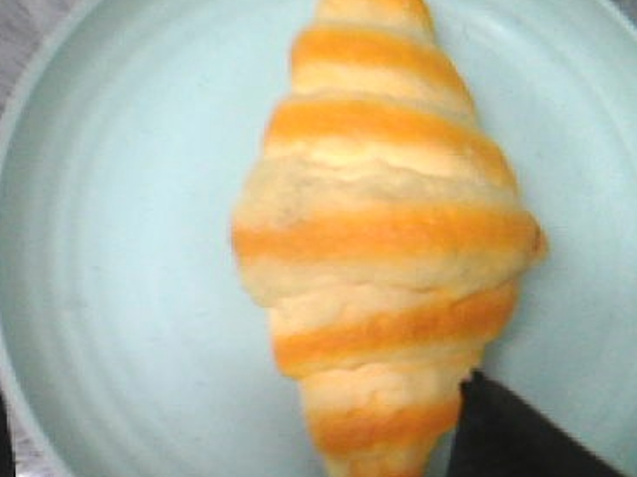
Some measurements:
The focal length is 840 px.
> Measured against the bread, does the pale green plate @ (126, 332) sit left or right in the frame?
Left
> On screen, must the bread move down or up to reach the pale green plate @ (126, 332)?
Down
> Does a forward move of 0.06 meters take the gripper's fingertips past the bread? Answer yes or no.
No
